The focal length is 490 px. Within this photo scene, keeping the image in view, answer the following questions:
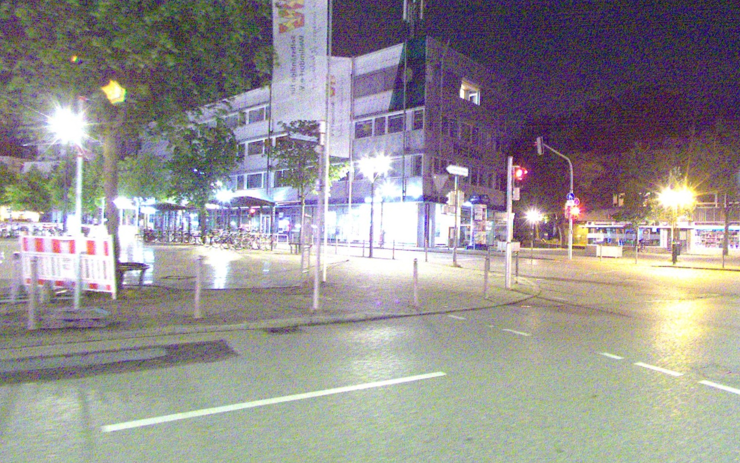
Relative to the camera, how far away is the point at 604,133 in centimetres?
6823

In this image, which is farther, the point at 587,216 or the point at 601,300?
the point at 587,216

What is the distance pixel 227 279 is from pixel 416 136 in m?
28.9

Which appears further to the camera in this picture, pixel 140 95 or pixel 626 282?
pixel 626 282

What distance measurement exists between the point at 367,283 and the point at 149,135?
5808mm

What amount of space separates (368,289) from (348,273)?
2940mm

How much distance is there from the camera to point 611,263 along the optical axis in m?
22.7

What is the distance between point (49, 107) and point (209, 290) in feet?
14.0

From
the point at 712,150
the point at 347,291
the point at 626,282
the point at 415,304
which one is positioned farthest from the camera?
the point at 712,150

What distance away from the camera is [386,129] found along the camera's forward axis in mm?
42504

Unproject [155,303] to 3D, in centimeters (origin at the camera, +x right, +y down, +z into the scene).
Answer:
(-356, 115, 814)

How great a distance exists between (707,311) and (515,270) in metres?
8.66

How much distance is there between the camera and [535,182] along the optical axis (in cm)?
4818

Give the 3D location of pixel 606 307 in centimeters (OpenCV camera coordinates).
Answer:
(473, 146, 969)

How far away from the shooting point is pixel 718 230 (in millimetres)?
46351

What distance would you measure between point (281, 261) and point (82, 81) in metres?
9.31

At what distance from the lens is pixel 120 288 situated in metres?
9.03

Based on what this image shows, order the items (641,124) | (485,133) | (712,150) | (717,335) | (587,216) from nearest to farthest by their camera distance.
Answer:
(717,335) < (712,150) < (485,133) < (587,216) < (641,124)

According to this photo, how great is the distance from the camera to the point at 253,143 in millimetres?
55530

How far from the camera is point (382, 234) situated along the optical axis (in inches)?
1769

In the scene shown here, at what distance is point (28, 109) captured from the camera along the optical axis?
8.30 metres

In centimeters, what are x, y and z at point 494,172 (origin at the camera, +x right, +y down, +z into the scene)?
(1217, -556, 4737)

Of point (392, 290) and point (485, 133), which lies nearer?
point (392, 290)
